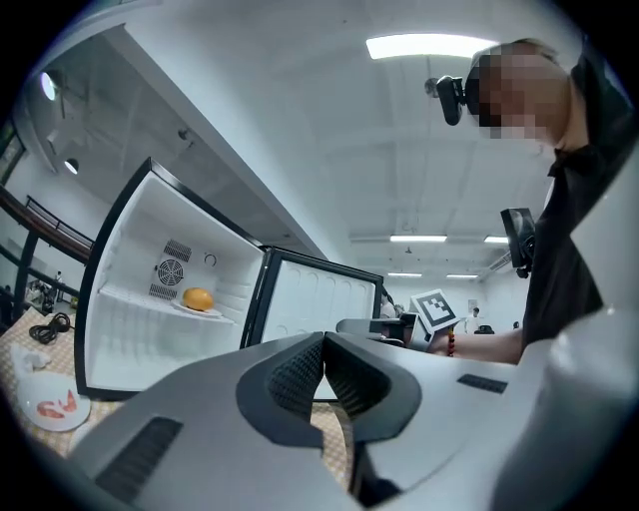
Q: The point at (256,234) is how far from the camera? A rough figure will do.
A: The photo places the point at (256,234) at a depth of 13 ft.
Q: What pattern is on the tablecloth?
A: A checked pattern
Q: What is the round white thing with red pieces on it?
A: A plate
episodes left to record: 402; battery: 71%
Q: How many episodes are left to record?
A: There are 402 episodes left to record.
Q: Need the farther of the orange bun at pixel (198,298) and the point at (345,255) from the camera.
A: Between the point at (345,255) and the orange bun at pixel (198,298), the one that lies farther from the camera is the point at (345,255).
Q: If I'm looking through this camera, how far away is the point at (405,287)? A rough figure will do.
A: The camera's distance to the point at (405,287) comes out to 17 ft.
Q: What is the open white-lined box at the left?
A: It is a small fridge with its door open.
